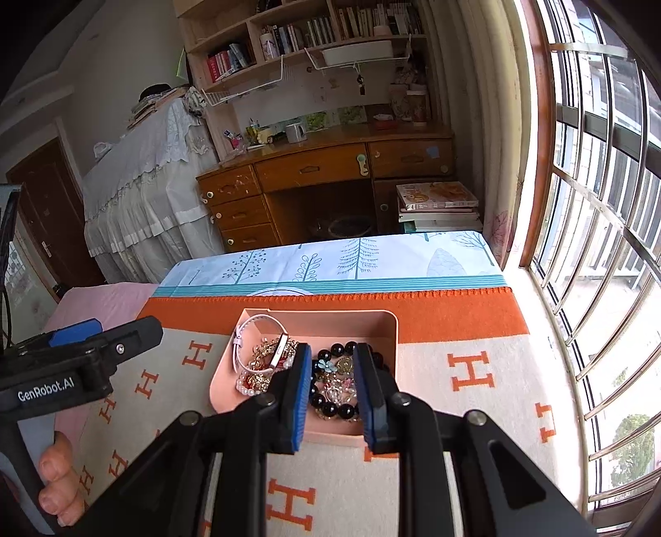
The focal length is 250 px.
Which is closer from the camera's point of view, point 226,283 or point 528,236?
point 226,283

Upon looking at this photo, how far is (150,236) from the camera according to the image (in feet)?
3.981

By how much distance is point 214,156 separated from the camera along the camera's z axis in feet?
4.058

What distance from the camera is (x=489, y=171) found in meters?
0.508

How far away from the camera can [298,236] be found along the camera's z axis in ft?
4.555

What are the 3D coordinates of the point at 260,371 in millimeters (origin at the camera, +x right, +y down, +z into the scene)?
(-73, 90, 242)

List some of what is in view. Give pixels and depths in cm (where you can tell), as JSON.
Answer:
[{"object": "tray", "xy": [383, 326], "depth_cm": 25.8}, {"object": "watch", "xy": [248, 331]}]

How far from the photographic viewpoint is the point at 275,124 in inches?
50.64

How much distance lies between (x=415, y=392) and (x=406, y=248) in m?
0.239

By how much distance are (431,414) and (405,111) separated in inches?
52.73

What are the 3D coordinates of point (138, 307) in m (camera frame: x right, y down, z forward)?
(-0.650, 0.078, 0.665)

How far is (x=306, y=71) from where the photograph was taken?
3.429ft

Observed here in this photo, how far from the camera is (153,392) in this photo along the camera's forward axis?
273 millimetres

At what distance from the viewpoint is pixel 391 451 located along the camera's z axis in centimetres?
6.6

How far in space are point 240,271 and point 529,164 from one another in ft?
2.108

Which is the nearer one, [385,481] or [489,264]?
[385,481]

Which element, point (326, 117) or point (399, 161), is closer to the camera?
point (399, 161)

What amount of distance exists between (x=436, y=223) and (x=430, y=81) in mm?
801
